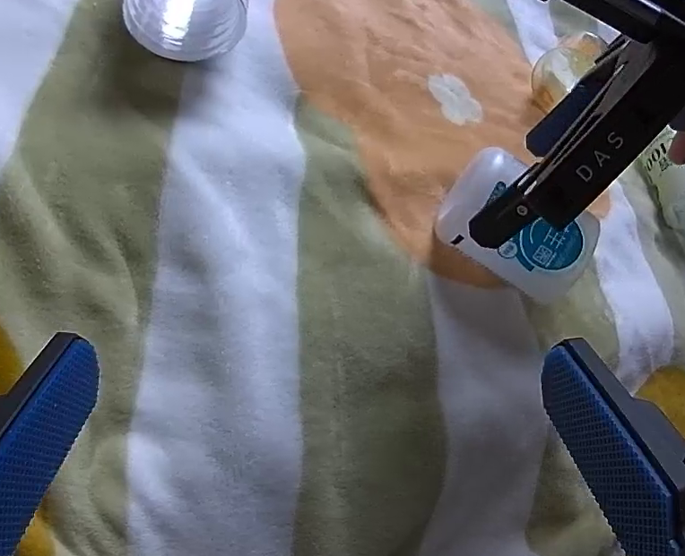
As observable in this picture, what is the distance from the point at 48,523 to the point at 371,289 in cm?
17.8

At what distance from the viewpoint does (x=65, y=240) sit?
7.94 inches

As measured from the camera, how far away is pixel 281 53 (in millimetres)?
308

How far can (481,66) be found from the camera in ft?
1.330

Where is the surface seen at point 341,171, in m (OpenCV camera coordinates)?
(-0.001, -0.056, 0.287)

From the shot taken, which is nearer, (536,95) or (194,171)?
(194,171)

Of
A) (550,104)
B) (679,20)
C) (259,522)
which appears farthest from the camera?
(550,104)

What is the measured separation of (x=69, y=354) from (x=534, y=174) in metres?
0.186

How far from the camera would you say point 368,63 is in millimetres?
345

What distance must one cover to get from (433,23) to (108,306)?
33.8cm

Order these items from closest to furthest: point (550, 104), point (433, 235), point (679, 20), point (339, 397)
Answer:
1. point (679, 20)
2. point (339, 397)
3. point (433, 235)
4. point (550, 104)

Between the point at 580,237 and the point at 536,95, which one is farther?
the point at 536,95

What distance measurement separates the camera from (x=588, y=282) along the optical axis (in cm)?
33.9

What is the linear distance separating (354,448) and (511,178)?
0.500 ft

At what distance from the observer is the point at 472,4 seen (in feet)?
1.486

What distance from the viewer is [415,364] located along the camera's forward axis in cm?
26.2

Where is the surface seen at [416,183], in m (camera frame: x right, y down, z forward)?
(0.043, -0.054, 0.315)

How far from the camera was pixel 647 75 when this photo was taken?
0.522ft

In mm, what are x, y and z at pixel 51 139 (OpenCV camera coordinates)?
(-128, -57, 214)

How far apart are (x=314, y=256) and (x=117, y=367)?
104 mm

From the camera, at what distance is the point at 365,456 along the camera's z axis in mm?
233

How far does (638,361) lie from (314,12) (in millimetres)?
323

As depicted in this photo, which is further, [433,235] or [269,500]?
[433,235]
